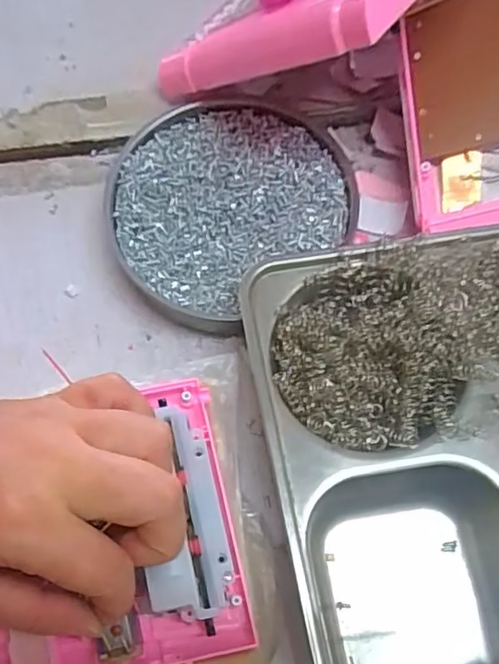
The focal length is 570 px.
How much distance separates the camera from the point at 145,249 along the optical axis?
1.160 ft

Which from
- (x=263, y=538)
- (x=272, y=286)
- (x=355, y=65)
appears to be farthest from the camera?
(x=355, y=65)

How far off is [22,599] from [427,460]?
0.626ft

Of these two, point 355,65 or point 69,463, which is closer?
point 69,463

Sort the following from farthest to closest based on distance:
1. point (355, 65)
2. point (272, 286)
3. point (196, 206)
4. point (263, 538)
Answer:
point (355, 65) > point (196, 206) > point (272, 286) > point (263, 538)

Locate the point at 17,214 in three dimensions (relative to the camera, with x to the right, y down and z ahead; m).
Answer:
(-0.141, -0.061, 0.379)

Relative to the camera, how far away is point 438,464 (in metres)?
0.27

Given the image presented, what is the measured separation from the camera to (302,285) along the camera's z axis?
1.014 feet

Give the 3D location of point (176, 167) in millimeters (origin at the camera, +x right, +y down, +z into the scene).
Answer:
(-43, -83, 373)

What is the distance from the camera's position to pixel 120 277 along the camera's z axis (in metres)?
0.35

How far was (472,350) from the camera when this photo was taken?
28.6cm

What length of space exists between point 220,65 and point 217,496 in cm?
22.5

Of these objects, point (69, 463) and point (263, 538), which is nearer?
point (69, 463)

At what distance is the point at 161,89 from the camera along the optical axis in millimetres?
402

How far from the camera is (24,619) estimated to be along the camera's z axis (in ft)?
0.63

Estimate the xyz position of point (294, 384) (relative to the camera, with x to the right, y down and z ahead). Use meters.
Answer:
(0.021, 0.030, 0.283)

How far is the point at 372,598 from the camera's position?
0.27 m

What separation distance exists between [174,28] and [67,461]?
331 mm

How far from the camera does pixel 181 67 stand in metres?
0.38

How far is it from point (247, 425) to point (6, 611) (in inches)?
6.26

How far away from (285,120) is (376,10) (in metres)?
0.11

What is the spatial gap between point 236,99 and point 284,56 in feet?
0.26

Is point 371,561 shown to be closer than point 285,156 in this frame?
Yes
